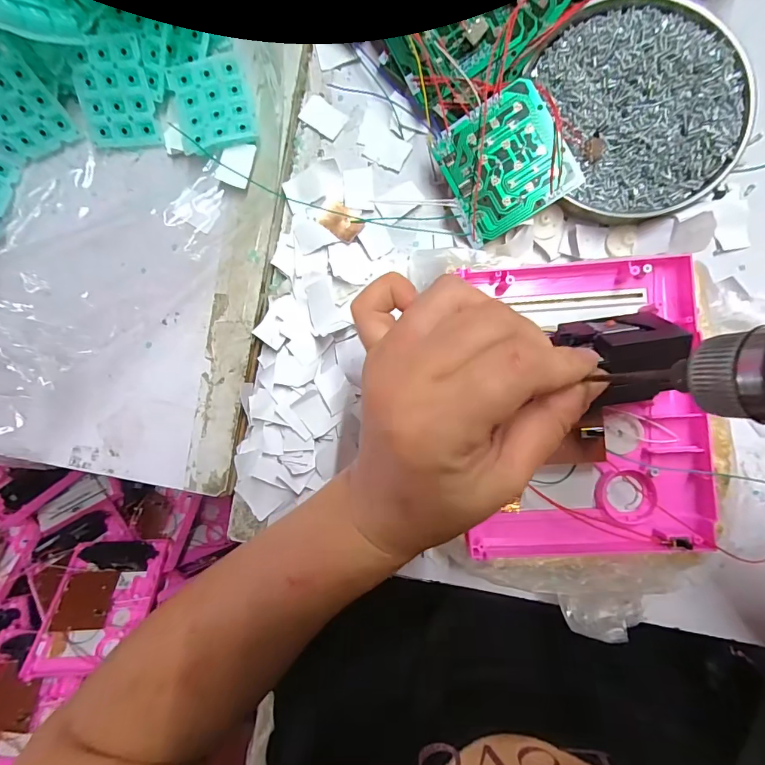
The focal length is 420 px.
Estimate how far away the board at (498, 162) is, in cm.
25.8
